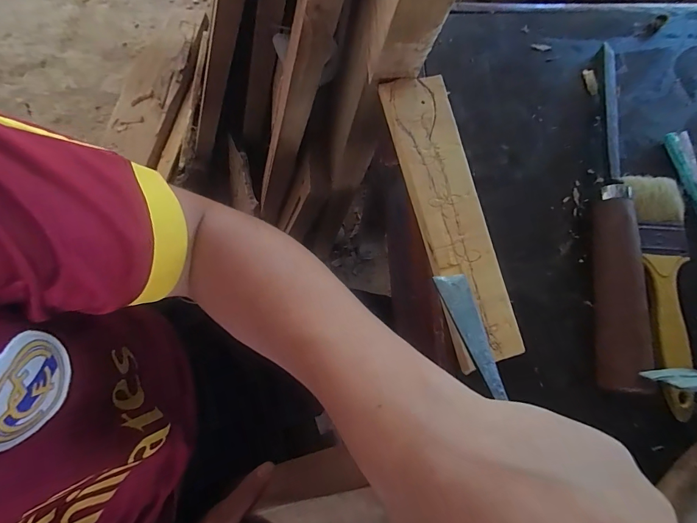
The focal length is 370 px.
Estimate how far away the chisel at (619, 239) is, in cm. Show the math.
Edge pixels: (603, 44), (628, 392)
Physical size across the view ≈ 26.7 cm
Size in the image = sqrt((628 - 603)^2 + (392 - 44)^2) = 349 px
Depth = focal length * physical size / size in the image = 370 * 26.7 / 349 = 28.3 cm
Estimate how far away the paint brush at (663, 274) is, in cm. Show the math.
Edge pixels: (641, 175), (689, 420)
Physical size across the view ≈ 17.9 cm
Size in the image = sqrt((689 - 641)^2 + (420 - 175)^2) = 250 px
Depth = focal length * physical size / size in the image = 370 * 17.9 / 250 = 26.5 cm
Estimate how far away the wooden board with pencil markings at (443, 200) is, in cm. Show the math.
Edge pixels: (409, 79), (496, 361)
Physical size across the view ≈ 22.8 cm
Size in the image = sqrt((496 - 409)^2 + (361 - 79)^2) = 295 px
Depth = focal length * physical size / size in the image = 370 * 22.8 / 295 = 28.6 cm
